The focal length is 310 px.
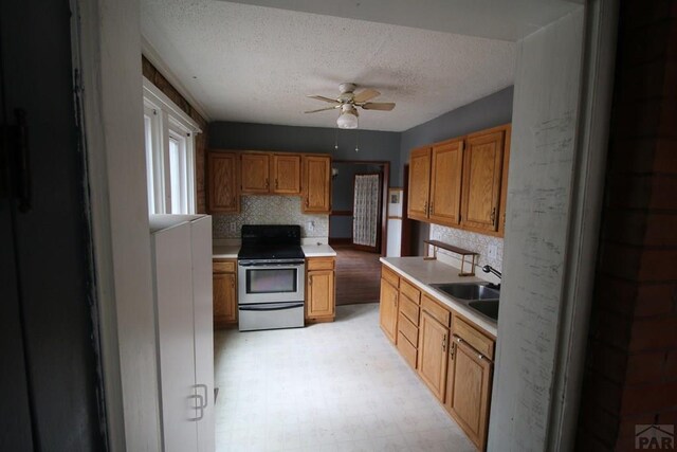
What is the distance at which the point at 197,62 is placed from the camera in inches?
88.2

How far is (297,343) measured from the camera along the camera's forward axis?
11.0 ft

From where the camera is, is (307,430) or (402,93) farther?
(402,93)

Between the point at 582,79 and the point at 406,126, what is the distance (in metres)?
3.69

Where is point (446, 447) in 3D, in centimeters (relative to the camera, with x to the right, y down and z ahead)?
(70, 142, 202)

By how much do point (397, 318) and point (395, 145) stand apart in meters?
2.67

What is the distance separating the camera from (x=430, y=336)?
2.49 metres

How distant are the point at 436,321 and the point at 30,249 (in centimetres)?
240

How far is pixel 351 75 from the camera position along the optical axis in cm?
242

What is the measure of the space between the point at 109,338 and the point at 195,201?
295 cm

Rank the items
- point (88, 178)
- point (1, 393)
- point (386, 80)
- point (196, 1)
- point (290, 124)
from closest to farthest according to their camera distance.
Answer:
1. point (1, 393)
2. point (88, 178)
3. point (196, 1)
4. point (386, 80)
5. point (290, 124)

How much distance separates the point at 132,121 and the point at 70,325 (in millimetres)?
371

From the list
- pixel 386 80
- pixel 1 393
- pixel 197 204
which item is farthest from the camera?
pixel 197 204

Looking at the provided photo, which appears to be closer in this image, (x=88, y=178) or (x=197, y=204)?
(x=88, y=178)

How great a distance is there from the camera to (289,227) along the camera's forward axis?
426 cm

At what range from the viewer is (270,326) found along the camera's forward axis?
3.62 meters

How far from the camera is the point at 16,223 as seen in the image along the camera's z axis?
360 mm

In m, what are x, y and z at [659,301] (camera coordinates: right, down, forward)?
(0.76, 0.18, 0.74)

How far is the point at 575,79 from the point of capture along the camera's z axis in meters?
0.74

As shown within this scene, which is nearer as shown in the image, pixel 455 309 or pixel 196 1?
pixel 196 1

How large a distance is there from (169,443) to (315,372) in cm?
206

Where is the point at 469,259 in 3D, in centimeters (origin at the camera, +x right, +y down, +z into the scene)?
(123, 32, 296)

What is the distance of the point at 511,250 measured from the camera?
0.93m
